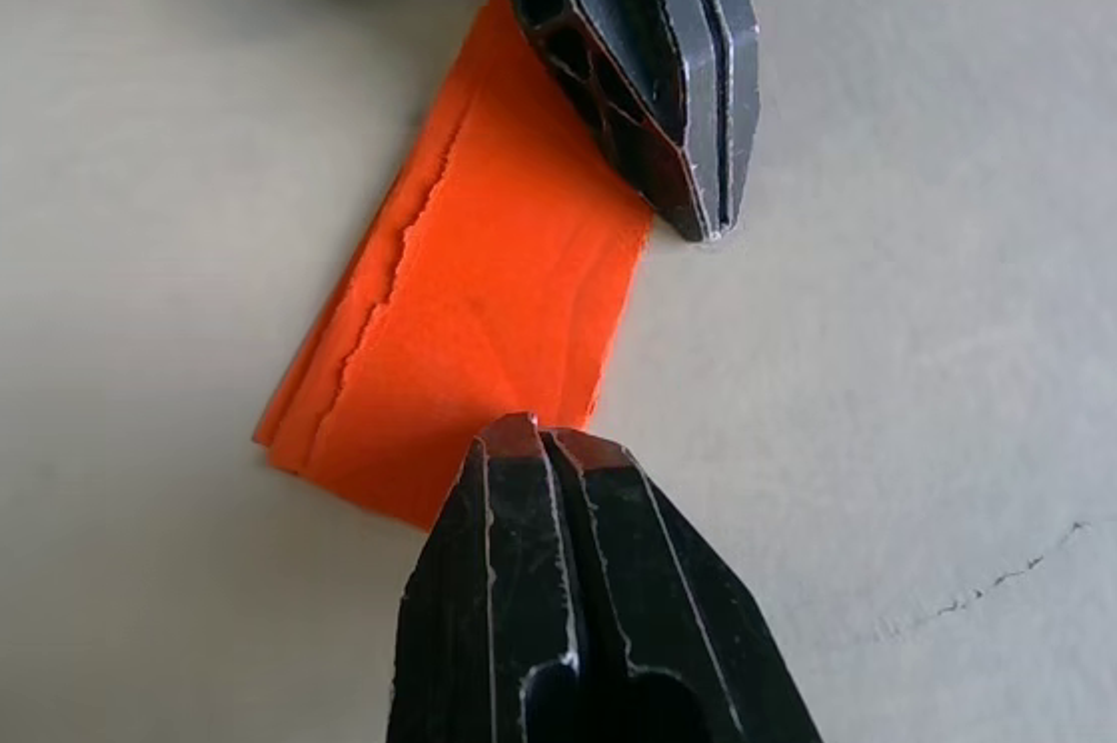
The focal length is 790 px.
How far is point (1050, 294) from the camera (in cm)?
11.9
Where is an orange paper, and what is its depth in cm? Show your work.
Pixel: (474, 308)
Edge pixels: (376, 221), (609, 346)
Size in the image = √((609 - 376)² + (346 - 221)²) = 264 px
Actual size ≈ 3.9 cm
Depth = focal length · actual size / size in the image = 790 · 3.9 / 264 = 11.7 cm
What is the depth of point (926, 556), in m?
0.103
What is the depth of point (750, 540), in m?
0.104
